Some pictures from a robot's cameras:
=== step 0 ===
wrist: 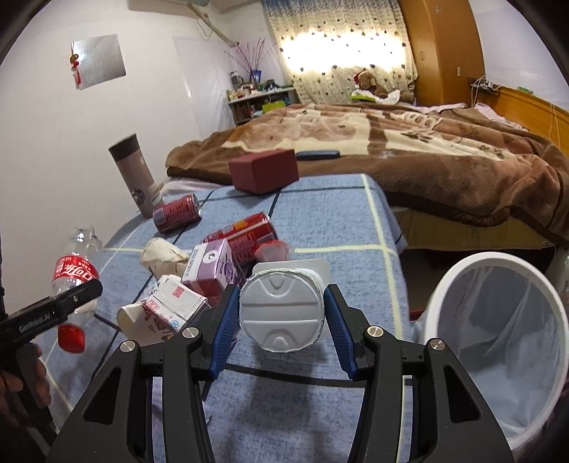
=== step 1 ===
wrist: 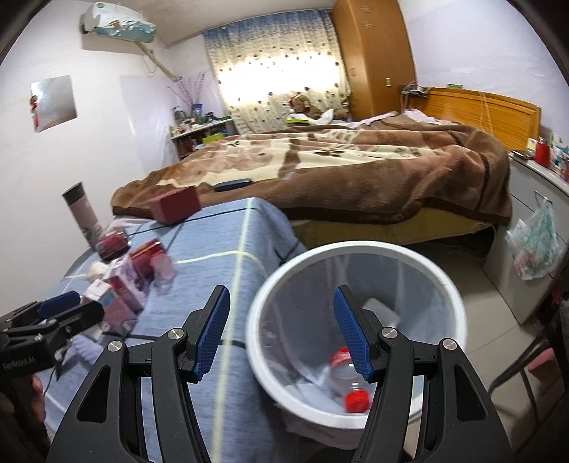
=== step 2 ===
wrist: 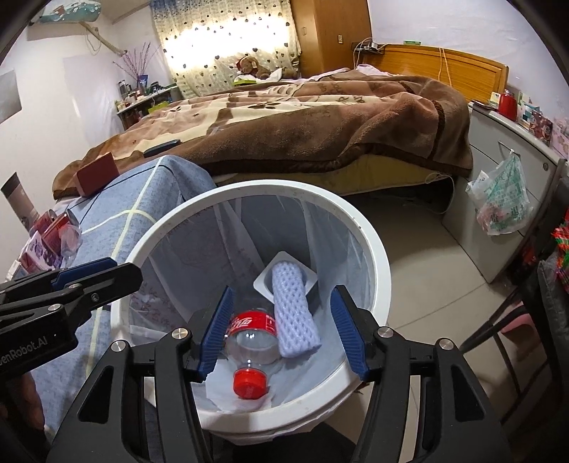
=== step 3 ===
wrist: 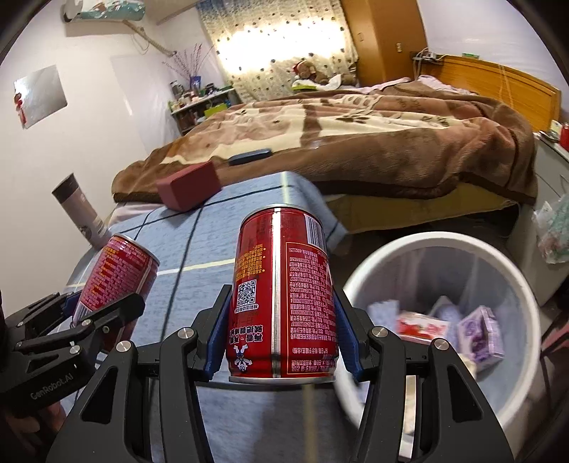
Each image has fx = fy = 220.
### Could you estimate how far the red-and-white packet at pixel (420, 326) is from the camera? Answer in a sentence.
The camera is separated from the red-and-white packet at pixel (420, 326) by 19.8 cm.

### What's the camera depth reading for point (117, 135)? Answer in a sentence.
Seen from the camera, point (117, 135) lies at a depth of 121.5 cm.

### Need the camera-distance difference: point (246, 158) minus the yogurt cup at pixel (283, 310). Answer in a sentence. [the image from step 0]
The distance from the camera to point (246, 158) exceeds that to the yogurt cup at pixel (283, 310) by 27.6 cm.

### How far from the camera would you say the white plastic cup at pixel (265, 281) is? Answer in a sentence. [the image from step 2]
The image puts the white plastic cup at pixel (265, 281) at a depth of 26.3 cm.

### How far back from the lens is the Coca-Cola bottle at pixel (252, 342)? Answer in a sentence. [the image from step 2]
The depth of the Coca-Cola bottle at pixel (252, 342) is 19.8 cm.

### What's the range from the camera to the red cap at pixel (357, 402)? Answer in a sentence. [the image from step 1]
The estimated depth of the red cap at pixel (357, 402) from the camera is 17.4 cm.

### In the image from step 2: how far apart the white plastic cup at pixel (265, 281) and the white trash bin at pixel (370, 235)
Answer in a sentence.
The straight-line distance between the white plastic cup at pixel (265, 281) and the white trash bin at pixel (370, 235) is 14.6 cm.

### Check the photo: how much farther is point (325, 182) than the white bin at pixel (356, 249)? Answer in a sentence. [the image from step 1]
The difference in camera distance, point (325, 182) minus the white bin at pixel (356, 249), is 32.6 cm.

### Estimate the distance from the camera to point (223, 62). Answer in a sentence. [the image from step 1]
The range from the camera to point (223, 62) is 194.1 cm.

